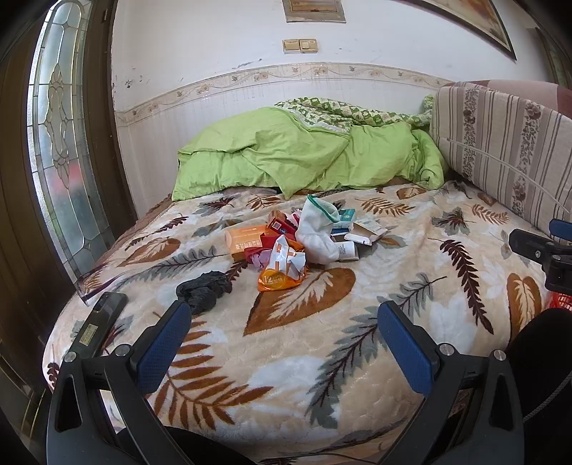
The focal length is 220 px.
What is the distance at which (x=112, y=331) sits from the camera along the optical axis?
22.8cm

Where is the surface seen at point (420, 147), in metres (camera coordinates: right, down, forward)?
(0.560, -0.377, 0.725)

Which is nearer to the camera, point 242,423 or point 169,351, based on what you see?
point 169,351

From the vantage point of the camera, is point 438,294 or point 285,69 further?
point 285,69

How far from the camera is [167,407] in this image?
0.147 m

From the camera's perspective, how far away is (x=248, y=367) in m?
0.195

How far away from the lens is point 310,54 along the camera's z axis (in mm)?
807

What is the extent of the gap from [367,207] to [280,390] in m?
0.502

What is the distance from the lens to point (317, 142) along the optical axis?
720 millimetres

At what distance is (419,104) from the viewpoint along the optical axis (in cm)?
91.4

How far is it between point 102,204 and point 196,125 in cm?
60.5

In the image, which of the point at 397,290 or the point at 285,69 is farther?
the point at 285,69

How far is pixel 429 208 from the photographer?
463 mm

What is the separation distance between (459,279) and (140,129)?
1.404 m

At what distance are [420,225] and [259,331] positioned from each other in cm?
38.7

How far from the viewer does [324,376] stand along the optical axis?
17.8 centimetres

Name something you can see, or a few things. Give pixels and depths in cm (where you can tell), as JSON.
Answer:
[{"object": "bed", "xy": [322, 342], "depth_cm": 21.2}, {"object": "crumpled black bag", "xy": [203, 291], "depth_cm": 26.2}, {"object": "white sock", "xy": [316, 232], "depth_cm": 31.8}, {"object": "orange snack wrapper", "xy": [281, 277], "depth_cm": 28.8}, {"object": "dark phone", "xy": [102, 318]}]

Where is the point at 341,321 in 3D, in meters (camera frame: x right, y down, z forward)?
(0.064, 0.095, 0.232)
